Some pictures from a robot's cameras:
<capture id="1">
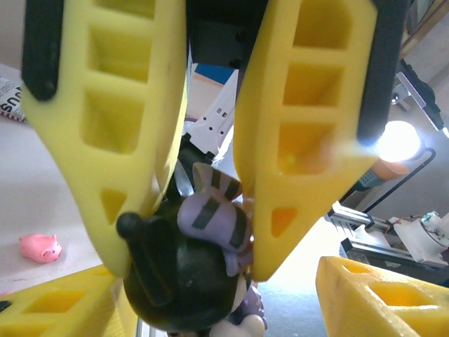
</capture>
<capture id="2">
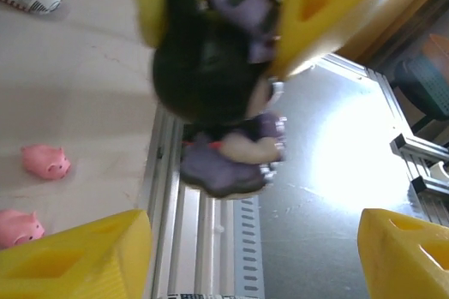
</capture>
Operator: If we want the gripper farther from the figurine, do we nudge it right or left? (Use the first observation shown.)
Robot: right
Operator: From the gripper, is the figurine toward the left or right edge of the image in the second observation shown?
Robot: left
